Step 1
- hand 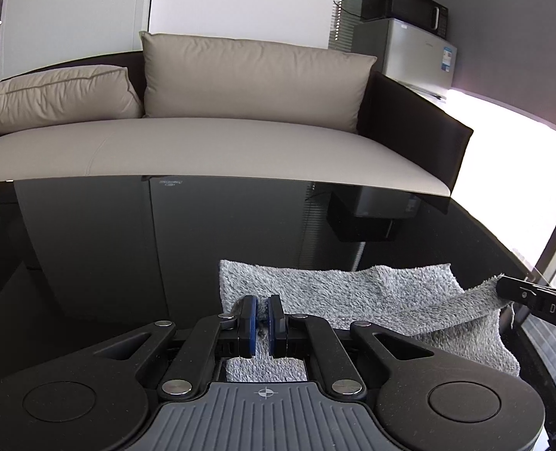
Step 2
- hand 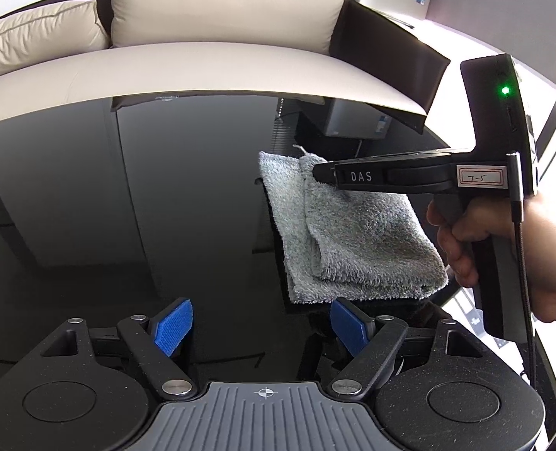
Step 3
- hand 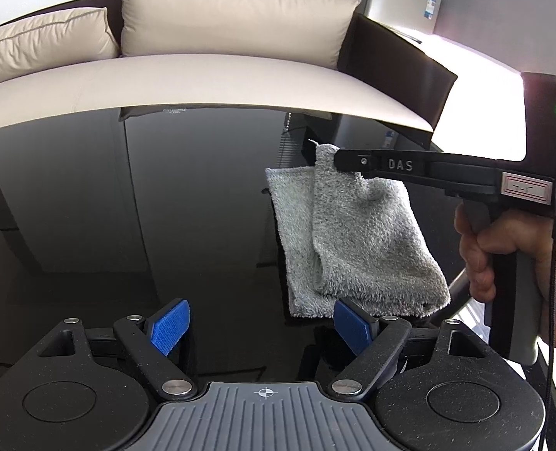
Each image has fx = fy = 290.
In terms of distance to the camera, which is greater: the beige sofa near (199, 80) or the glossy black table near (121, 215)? the beige sofa
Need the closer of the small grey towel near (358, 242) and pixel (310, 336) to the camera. pixel (310, 336)
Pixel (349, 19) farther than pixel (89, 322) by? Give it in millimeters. 850mm
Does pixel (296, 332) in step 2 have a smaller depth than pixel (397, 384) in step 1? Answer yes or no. no
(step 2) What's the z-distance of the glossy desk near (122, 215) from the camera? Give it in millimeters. 219mm
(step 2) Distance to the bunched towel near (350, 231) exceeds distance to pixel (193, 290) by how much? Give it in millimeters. 35mm
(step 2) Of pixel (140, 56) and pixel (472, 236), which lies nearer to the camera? pixel (472, 236)
